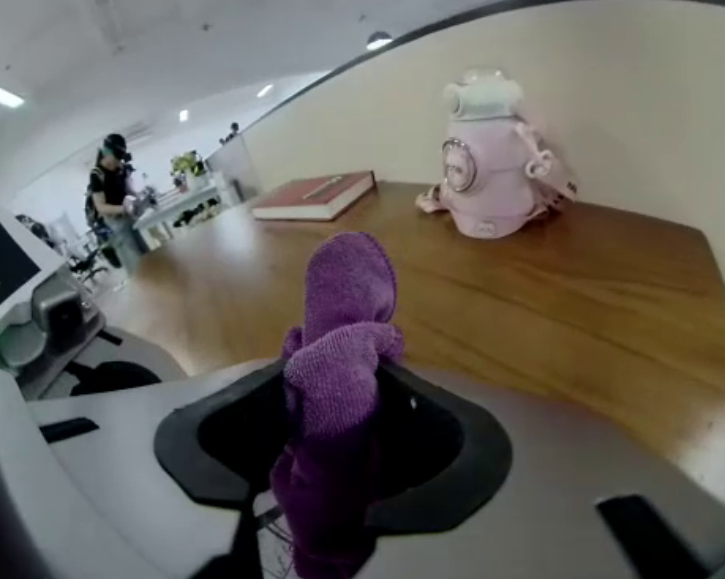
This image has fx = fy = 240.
[INFO] the cloth near (345, 314) vs the spot at pixel (232, 30) nearer: the cloth near (345, 314)
[INFO] the spot at pixel (493, 145)-the spot at pixel (373, 179) closer to camera: the spot at pixel (493, 145)
[INFO] distance from camera to the spot at pixel (351, 357): 0.085 metres
